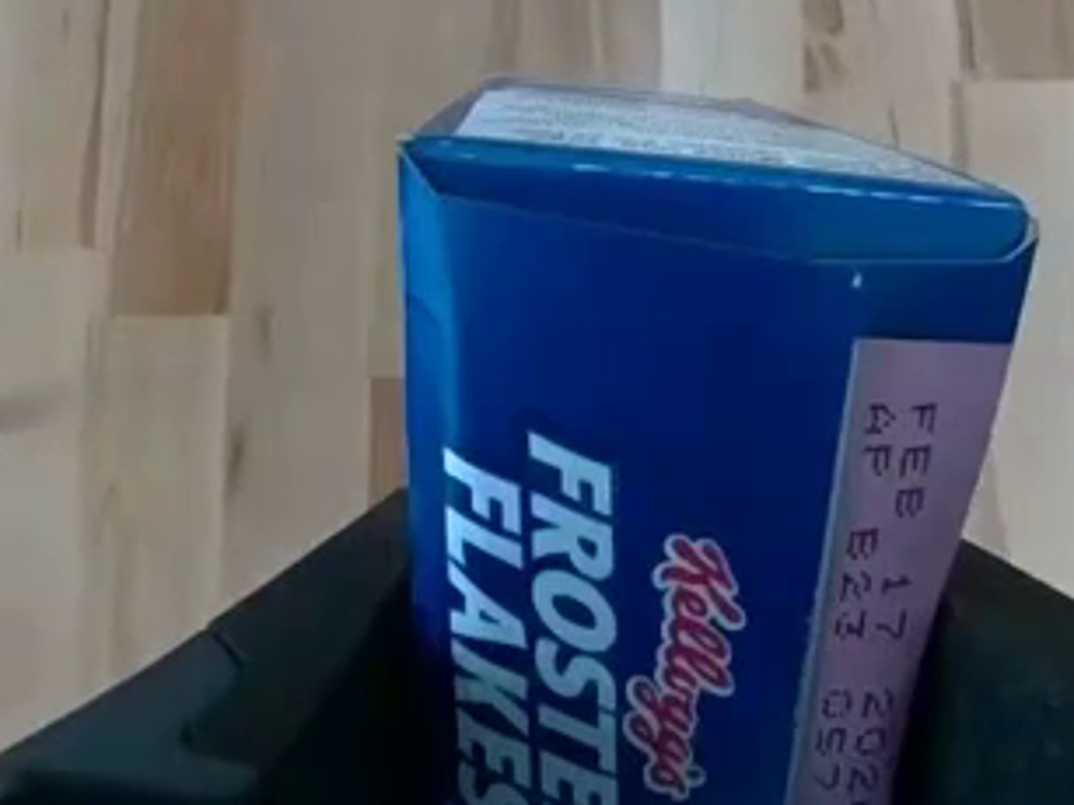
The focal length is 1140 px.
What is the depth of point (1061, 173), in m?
0.34
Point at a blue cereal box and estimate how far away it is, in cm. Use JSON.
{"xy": [718, 285], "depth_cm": 7.2}
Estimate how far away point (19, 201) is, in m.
0.36
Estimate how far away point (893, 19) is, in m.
0.35
